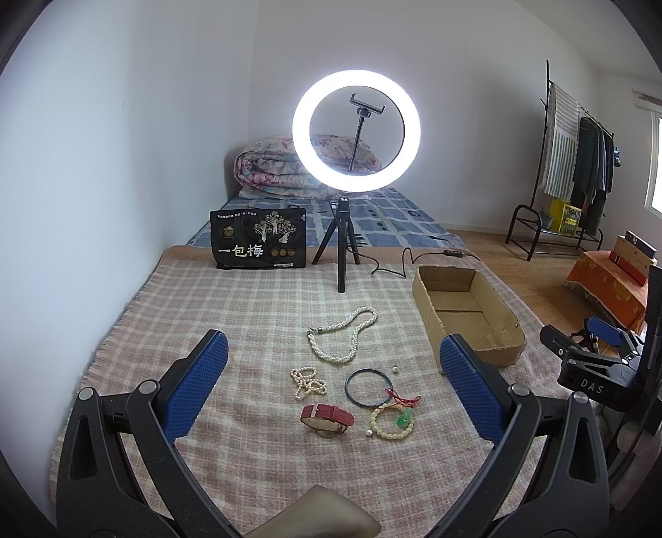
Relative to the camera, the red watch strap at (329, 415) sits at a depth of 9.8 inches.
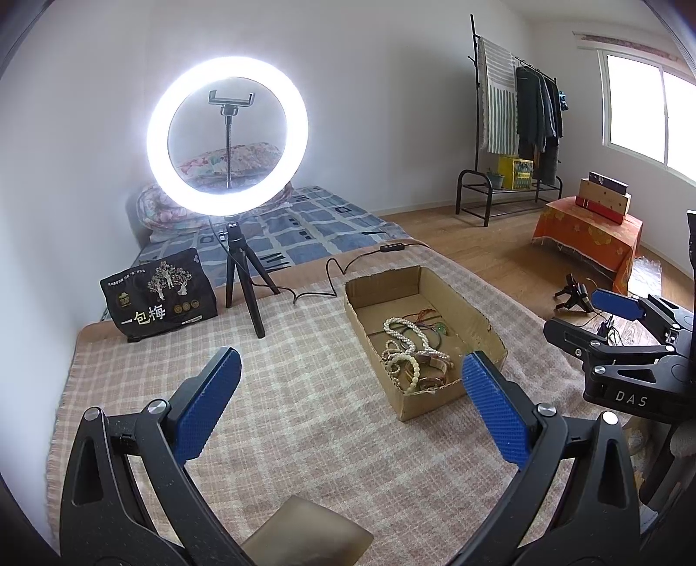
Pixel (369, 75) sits 56.4 inches from the camera.
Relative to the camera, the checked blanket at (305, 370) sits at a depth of 15.0 inches.
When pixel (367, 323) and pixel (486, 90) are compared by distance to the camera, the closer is pixel (367, 323).
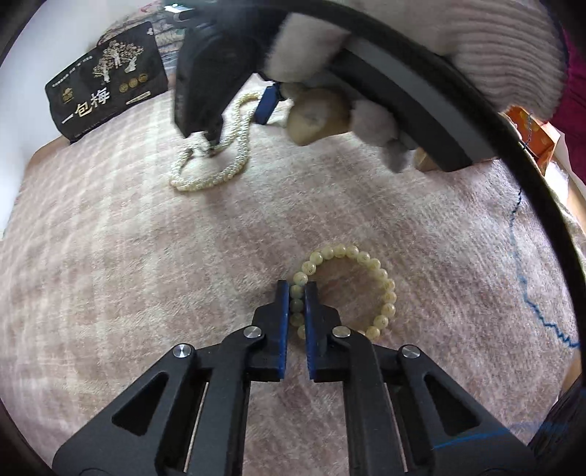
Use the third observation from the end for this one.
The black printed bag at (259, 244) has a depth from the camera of 23.4 inches.
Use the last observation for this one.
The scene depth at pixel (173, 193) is 6.1 inches.
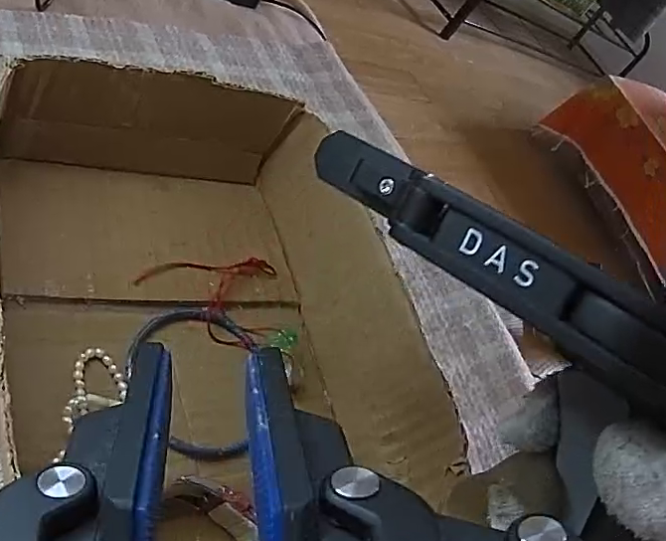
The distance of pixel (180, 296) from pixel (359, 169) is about 4.9 inches.
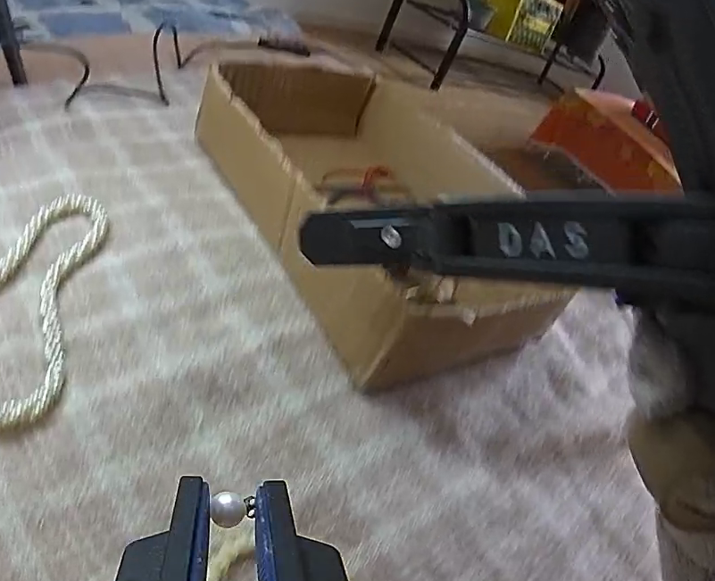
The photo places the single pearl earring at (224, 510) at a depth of 4.3 inches.
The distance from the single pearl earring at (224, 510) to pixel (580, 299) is 16.7 inches.
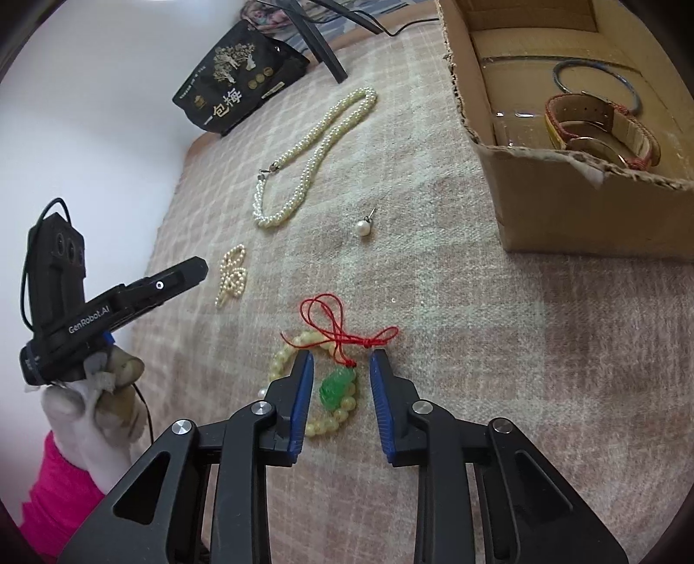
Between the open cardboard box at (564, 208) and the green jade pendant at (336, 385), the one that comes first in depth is the open cardboard box.
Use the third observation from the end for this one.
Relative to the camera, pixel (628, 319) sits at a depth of 4.9 inches.
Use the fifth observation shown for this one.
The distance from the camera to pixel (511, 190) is 15.3 inches.
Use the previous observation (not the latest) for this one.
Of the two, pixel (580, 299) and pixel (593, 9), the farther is pixel (593, 9).
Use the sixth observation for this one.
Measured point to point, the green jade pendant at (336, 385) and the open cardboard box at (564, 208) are 4.9 inches apart.
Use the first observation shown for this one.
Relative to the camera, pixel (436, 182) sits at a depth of 69.6 inches.
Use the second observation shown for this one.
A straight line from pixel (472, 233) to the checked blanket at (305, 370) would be 63.4 inches long.
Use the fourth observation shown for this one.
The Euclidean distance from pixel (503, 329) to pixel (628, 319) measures 11.2 inches.
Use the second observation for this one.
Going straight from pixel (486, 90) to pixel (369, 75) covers 33.7 inches.
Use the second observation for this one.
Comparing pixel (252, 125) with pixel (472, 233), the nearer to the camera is pixel (252, 125).
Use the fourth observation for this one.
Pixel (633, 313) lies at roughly 4.9 inches from the camera.
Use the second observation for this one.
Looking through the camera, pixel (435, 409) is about 12.1 inches away.
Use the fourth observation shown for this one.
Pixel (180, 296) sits 10.9 inches from the camera.
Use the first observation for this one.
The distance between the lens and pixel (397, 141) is 63.3 inches.
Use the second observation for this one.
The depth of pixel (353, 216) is 41.9 inches.
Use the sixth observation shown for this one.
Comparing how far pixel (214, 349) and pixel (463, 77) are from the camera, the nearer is pixel (463, 77).
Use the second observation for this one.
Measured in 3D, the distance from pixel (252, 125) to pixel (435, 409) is 63.5 inches.
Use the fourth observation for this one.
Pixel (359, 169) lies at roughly 7.6 inches from the camera.
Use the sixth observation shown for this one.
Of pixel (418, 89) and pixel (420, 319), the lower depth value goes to pixel (420, 319).
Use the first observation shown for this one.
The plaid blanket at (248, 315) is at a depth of 18.3 inches.
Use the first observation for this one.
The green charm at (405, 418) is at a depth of 11.4 inches.
